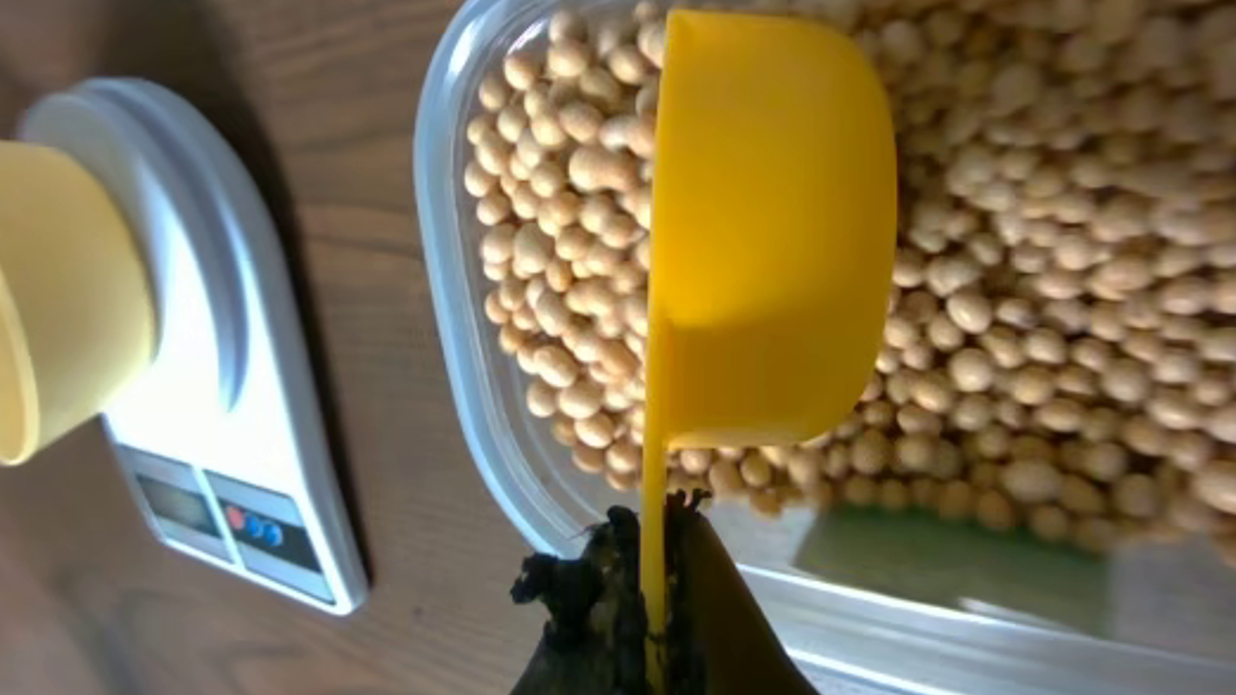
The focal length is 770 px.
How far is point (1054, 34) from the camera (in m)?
0.105
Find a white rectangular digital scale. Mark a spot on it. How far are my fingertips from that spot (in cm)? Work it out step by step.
Where the fingertips would meet: at (626, 587), depth ≈ 9.5 cm
White rectangular digital scale: at (217, 425), depth ≈ 30.6 cm
Forward = object depth - fingertip depth = 30.6 - 9.5 = 21.1 cm
Right of the fingertips ≈ -16.4 cm
Down from the fingertips ≈ 1.4 cm
Total distance = √(forward² + right² + down²) = √(21.1² + (-16.4)² + 1.4²) = 26.8 cm
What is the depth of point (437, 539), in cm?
29.1
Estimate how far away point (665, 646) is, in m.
0.068
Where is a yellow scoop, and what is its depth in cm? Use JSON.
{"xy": [774, 186], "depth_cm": 9.8}
